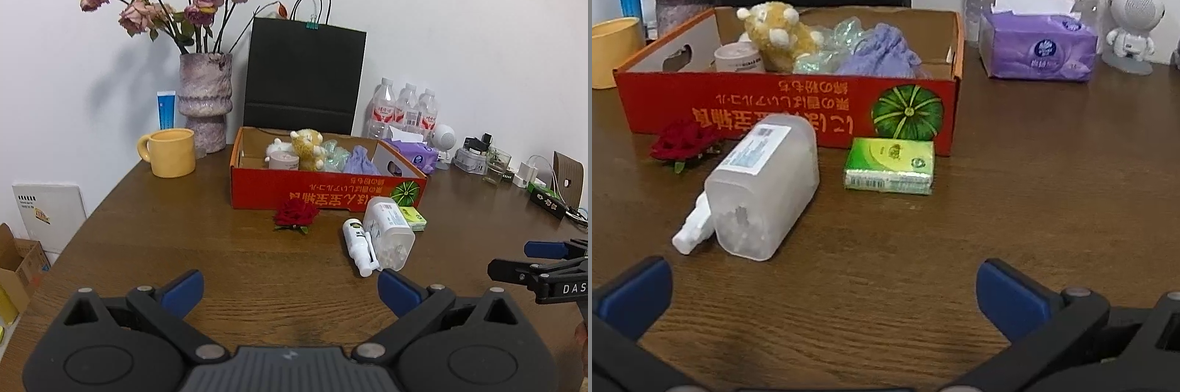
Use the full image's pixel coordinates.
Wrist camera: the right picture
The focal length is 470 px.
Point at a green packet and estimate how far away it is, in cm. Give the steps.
Position in the image: (890, 174)
Opposite edges: (846, 162), (933, 169)
Apparent size = √((933 - 846)² + (169 - 162)²) = 87 px
True size ≈ 6.7 cm
Distance = focal length · true size / apparent size = 470 · 6.7 / 87 = 36.2 cm
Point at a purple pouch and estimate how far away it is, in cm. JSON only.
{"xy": [882, 56], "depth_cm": 48.7}
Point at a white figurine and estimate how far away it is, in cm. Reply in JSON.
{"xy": [1134, 24], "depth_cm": 52.8}
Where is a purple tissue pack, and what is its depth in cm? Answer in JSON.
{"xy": [1039, 56], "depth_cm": 50.5}
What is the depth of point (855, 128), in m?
0.395
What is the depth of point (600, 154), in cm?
43.3
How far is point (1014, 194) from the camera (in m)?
0.339
